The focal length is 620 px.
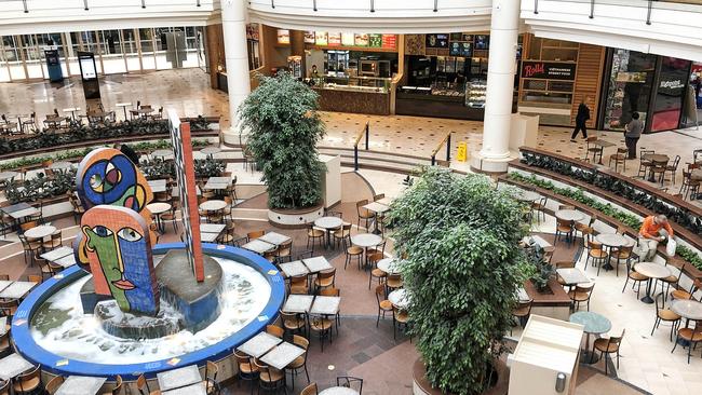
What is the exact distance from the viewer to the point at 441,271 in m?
7.97

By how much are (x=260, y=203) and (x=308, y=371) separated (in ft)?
24.3

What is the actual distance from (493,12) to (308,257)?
868 cm

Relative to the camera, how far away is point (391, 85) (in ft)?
80.5

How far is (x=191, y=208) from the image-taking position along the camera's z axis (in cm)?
1032

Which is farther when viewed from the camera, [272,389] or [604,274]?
[604,274]

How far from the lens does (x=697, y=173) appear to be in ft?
51.0

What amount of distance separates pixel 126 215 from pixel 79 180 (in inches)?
57.2

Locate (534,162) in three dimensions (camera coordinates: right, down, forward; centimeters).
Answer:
(514, -99, 1733)

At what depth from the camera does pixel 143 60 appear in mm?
35969

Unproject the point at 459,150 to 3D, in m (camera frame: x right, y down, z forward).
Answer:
(3.37, -1.46, 19.16)

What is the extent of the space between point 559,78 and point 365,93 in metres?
7.39

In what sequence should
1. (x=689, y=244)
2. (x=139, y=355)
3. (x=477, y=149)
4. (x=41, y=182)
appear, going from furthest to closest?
(x=477, y=149), (x=41, y=182), (x=689, y=244), (x=139, y=355)

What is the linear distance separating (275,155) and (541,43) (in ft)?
42.4

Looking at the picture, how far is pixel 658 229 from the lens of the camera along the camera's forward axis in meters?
12.7

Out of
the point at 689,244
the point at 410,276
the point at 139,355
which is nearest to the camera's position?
the point at 410,276

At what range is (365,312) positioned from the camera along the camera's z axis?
11.8 meters

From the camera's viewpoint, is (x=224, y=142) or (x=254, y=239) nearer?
(x=254, y=239)

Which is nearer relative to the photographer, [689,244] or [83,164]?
[83,164]

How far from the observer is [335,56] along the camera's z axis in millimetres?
26984

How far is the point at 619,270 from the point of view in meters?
13.2

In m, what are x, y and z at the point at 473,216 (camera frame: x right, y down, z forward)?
(1.63, 0.25, 8.19)

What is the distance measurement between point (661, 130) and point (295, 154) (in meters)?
14.2
